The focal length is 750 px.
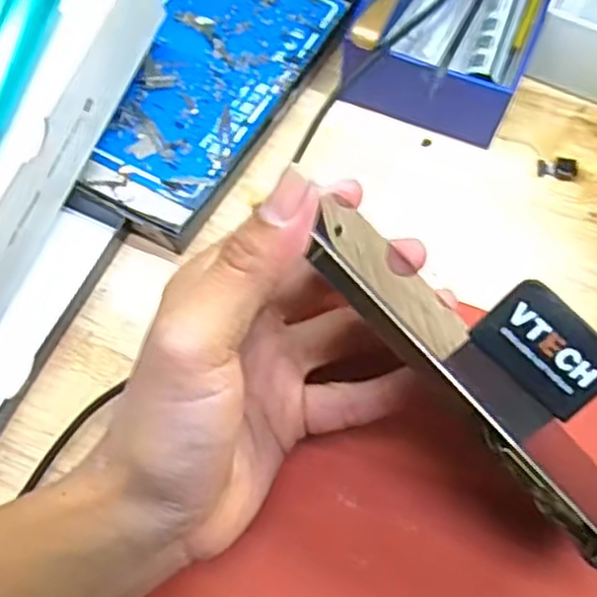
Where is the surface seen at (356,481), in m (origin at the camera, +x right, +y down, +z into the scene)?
(0.023, 0.073, 0.295)

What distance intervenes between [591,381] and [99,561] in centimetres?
15.8

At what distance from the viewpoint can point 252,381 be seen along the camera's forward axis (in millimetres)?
274

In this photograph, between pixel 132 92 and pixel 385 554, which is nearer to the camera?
pixel 385 554

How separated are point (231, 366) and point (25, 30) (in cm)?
20.9

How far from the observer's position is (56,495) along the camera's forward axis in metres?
0.23

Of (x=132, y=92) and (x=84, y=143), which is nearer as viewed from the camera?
(x=84, y=143)

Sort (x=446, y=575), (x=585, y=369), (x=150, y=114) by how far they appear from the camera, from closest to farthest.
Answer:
(x=585, y=369) → (x=446, y=575) → (x=150, y=114)

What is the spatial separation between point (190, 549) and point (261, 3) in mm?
284

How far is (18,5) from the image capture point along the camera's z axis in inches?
13.28

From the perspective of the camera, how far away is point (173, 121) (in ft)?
1.19

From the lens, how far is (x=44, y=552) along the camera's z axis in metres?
0.22

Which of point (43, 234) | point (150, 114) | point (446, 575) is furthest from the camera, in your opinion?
point (150, 114)

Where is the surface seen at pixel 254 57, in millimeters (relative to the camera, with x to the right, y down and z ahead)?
(-23, -121, 383)

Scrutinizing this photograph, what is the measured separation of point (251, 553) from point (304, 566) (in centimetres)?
2.1

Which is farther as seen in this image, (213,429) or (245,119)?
(245,119)

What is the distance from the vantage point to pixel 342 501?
0.29 meters

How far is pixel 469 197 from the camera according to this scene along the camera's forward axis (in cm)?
36.3

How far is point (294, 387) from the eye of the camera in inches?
11.01

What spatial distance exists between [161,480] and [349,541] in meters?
0.10

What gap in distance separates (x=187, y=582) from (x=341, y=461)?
2.96 inches

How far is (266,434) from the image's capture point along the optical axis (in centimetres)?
27.2

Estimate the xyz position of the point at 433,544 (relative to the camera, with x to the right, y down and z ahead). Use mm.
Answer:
(52, 96, 287)
